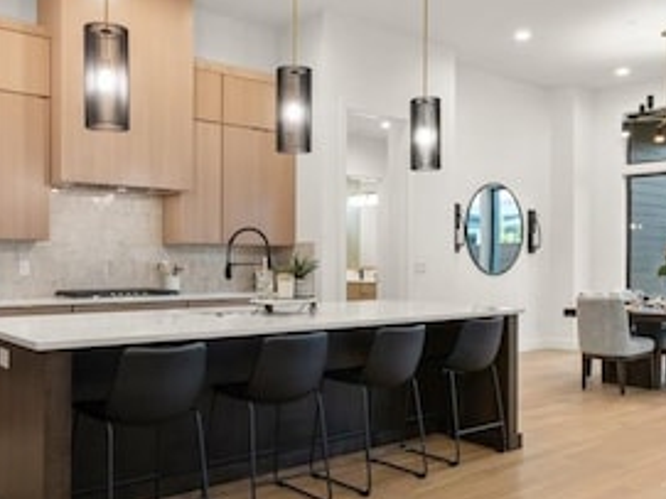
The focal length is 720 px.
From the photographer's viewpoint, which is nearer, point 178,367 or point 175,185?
point 178,367

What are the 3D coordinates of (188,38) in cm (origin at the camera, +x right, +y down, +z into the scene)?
(-121, -176, 598)

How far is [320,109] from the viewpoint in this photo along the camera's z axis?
6.68 meters

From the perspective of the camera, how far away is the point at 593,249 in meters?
9.88

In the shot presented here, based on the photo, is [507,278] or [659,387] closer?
[659,387]

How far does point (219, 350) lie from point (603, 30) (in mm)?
5775

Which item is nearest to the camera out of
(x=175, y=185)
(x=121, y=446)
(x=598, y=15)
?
(x=121, y=446)

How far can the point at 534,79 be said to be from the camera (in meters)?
9.38

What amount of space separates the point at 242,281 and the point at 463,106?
3.66 meters

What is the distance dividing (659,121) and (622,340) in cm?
272

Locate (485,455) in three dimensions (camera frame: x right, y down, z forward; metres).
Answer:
(0.94, 1.28, 4.47)

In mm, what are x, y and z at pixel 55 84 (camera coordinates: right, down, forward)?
(-2076, -1231, 5356)

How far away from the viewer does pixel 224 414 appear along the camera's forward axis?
12.5 feet

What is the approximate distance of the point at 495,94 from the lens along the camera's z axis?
358 inches

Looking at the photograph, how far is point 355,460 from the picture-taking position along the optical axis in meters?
4.32

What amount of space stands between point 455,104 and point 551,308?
10.5 feet

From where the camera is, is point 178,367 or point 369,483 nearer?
point 178,367

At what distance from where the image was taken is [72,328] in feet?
10.3

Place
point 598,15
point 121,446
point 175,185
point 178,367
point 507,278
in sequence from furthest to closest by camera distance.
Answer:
point 507,278 > point 598,15 > point 175,185 > point 121,446 > point 178,367

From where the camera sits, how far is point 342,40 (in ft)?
22.5

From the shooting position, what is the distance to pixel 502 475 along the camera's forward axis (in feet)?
13.4

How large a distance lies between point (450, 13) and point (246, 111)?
7.19ft

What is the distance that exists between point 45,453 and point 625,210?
8628mm
